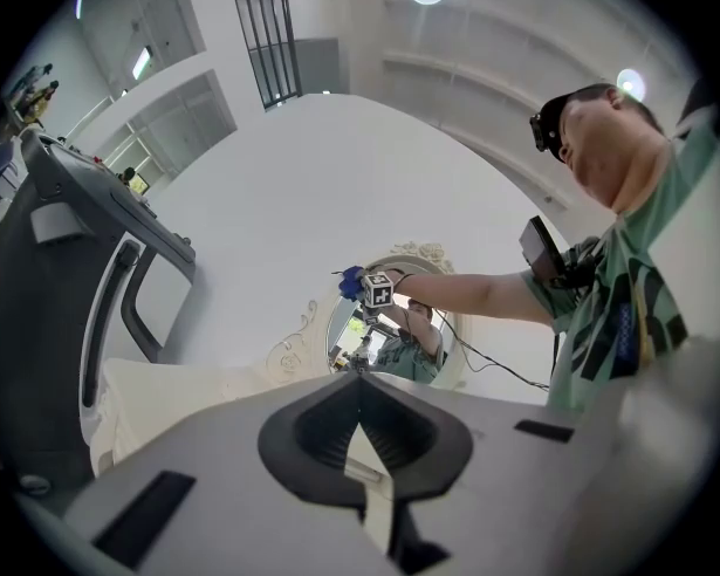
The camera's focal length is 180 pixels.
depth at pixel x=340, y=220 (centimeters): 73.8
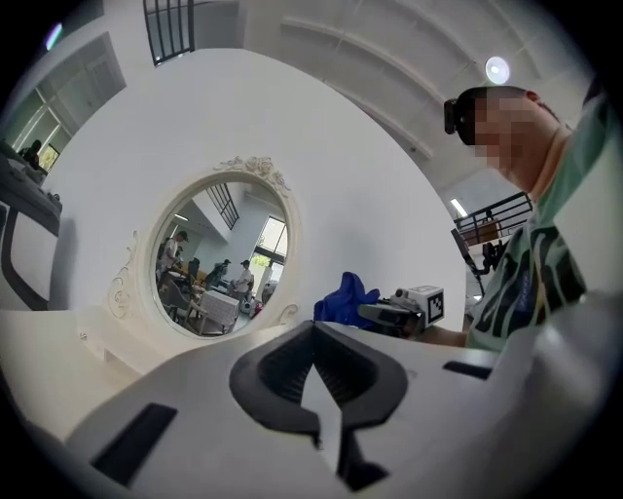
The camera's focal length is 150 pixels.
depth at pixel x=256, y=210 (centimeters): 50.5
